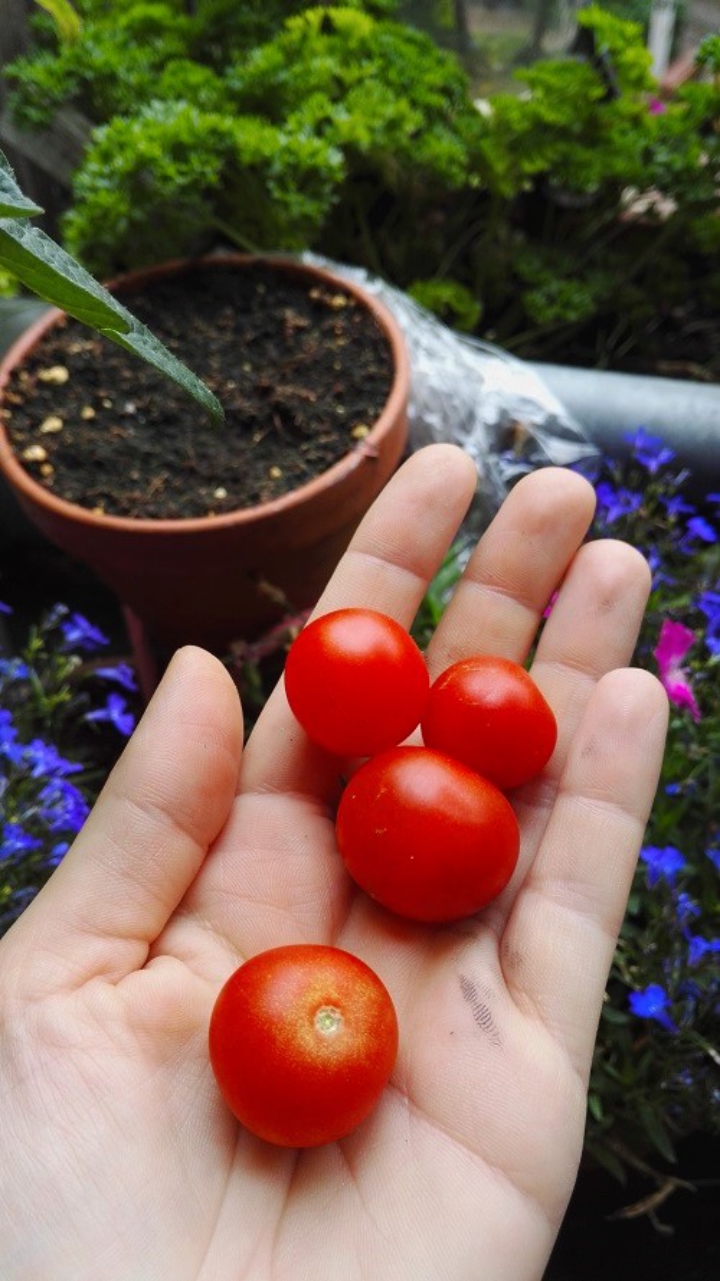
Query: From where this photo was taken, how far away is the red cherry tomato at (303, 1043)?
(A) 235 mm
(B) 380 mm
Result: A
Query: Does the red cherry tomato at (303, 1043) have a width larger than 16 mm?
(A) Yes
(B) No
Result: A
